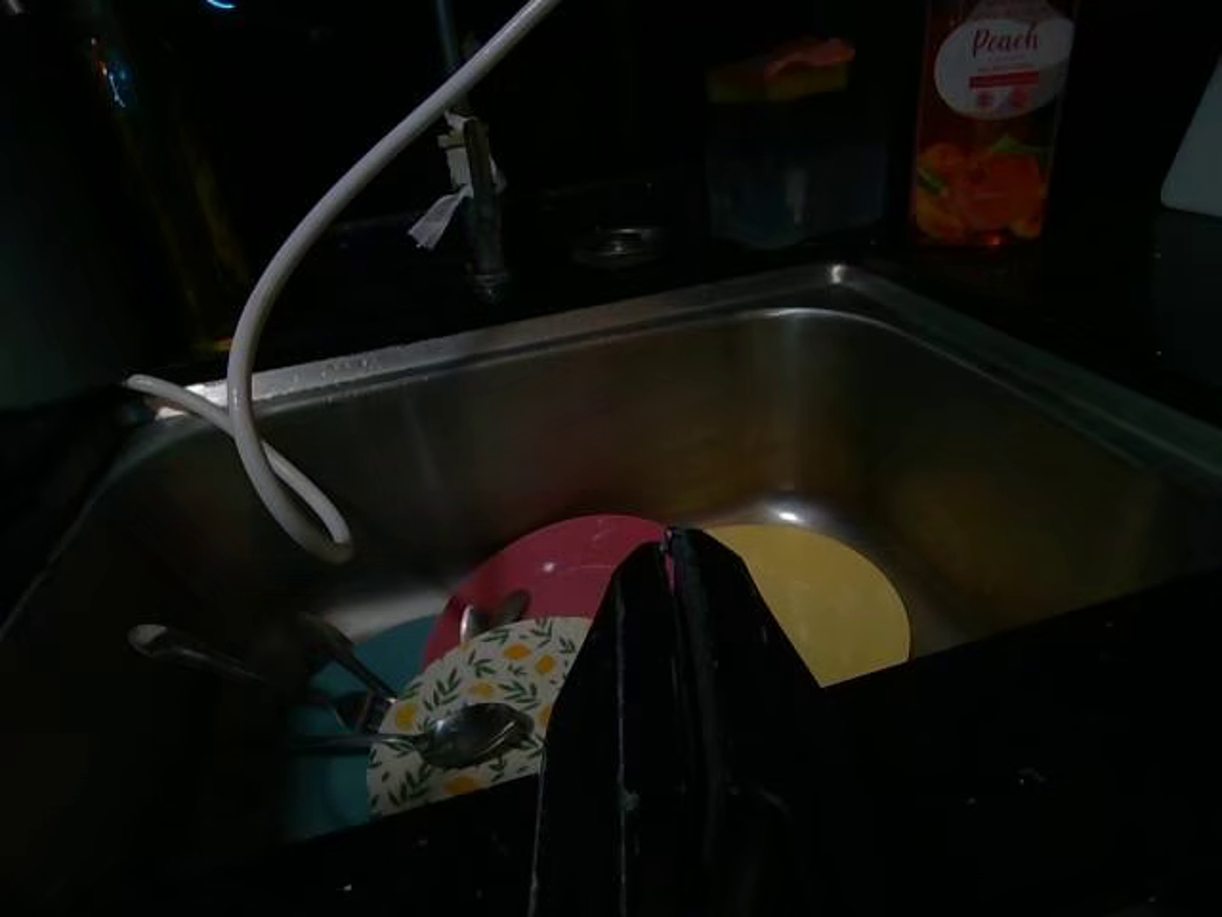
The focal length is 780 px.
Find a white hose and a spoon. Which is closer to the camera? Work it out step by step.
White hose: pixel (264, 467), depth ≈ 37.3 cm
Spoon: pixel (478, 621), depth ≈ 57.1 cm
Compare the depths: 37.3 < 57.1
Closer: white hose
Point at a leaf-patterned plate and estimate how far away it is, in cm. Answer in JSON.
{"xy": [516, 663], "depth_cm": 51.6}
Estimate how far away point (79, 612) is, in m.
0.382
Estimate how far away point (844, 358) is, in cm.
55.9
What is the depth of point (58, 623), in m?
0.364
